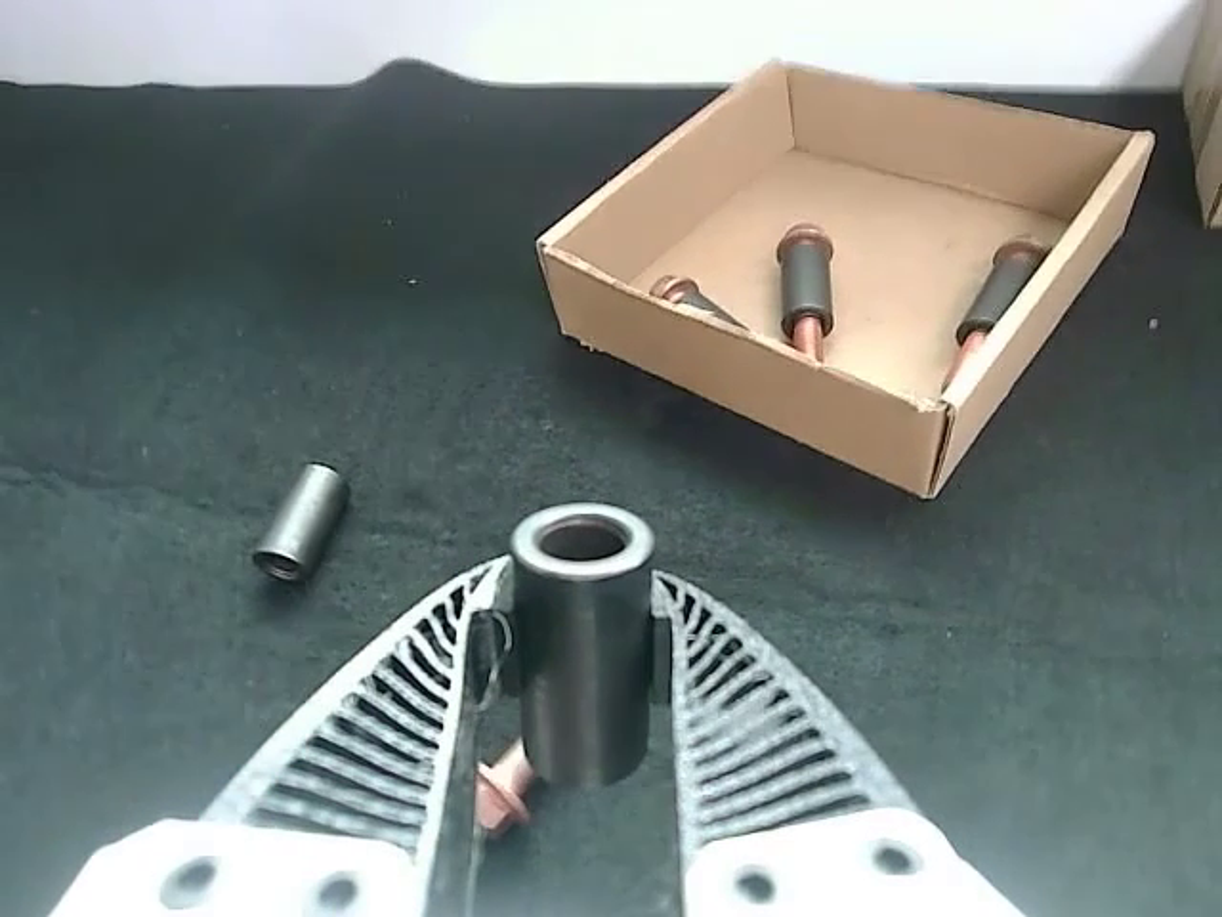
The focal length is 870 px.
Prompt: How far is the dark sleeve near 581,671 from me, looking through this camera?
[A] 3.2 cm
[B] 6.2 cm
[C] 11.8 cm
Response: [C]

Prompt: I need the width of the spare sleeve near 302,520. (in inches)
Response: 0.8 in.

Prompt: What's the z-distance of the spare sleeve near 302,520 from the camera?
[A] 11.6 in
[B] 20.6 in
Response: [A]

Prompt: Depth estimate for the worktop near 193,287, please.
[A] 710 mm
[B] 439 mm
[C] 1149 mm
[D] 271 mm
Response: [B]

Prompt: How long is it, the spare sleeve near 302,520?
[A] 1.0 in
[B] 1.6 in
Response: [B]

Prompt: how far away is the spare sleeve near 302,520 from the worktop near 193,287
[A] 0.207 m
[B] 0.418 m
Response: [A]

